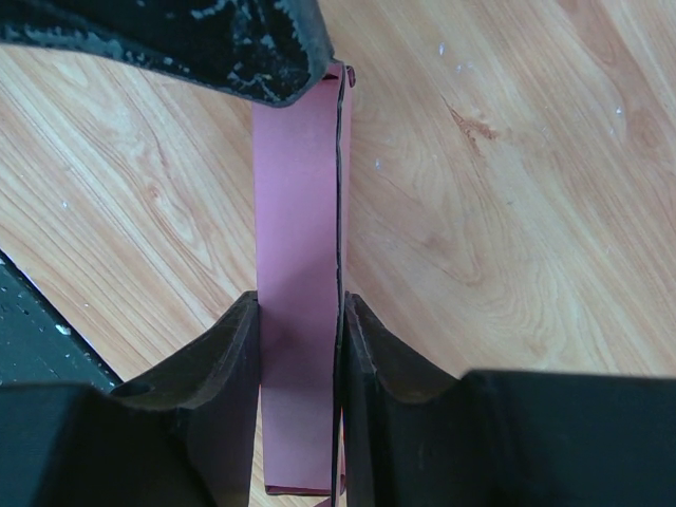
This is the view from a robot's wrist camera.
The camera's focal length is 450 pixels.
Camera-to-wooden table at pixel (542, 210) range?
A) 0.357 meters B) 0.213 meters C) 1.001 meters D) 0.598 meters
B
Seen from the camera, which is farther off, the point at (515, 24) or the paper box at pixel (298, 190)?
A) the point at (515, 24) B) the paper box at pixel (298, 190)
A
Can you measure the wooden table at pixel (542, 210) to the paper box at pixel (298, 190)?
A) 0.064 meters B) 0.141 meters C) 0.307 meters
B
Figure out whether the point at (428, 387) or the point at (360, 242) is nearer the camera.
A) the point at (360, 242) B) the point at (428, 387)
B
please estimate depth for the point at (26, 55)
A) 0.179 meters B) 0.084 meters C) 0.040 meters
A
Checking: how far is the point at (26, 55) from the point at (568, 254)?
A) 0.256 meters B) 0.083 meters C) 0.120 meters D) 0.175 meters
A
